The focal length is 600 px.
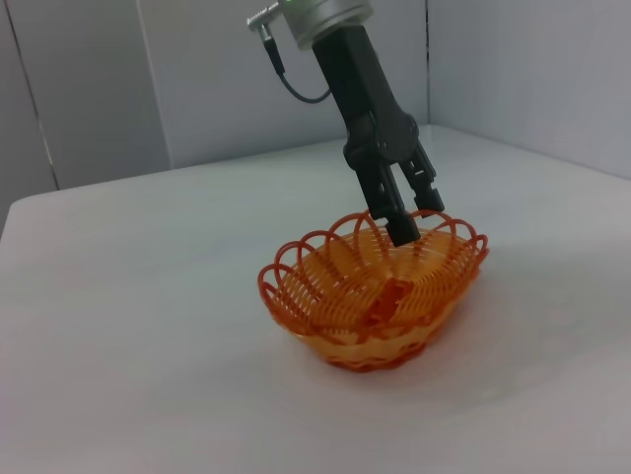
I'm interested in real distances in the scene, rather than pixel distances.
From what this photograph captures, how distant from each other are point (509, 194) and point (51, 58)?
2.616ft

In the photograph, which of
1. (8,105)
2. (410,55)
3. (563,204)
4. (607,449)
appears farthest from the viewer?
(8,105)

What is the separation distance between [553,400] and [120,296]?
318mm

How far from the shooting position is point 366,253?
1.345 ft

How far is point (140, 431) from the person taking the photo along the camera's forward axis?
0.312m

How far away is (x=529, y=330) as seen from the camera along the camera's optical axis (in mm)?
364

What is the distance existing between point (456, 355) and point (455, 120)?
0.584 meters

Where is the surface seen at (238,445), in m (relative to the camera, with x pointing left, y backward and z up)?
(0.041, -0.294, -0.101)

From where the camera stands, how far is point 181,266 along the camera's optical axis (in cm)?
50.7

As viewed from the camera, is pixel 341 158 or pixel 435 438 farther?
pixel 341 158

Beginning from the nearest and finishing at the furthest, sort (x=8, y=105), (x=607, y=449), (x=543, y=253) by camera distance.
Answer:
1. (x=607, y=449)
2. (x=543, y=253)
3. (x=8, y=105)

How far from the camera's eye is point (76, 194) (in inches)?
29.57

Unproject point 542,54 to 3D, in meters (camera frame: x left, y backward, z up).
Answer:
(-0.248, -0.677, 0.206)

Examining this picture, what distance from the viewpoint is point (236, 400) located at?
32.8cm

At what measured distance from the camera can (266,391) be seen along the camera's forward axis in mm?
332

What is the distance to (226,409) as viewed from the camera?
321 mm

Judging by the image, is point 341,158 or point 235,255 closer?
point 235,255

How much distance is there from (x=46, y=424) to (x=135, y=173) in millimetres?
842

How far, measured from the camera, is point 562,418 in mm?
290

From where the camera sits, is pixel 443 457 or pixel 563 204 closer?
pixel 443 457

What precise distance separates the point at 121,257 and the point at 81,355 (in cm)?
16.5

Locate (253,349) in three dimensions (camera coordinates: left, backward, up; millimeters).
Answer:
(43, -374, -69)

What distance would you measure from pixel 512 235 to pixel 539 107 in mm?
267
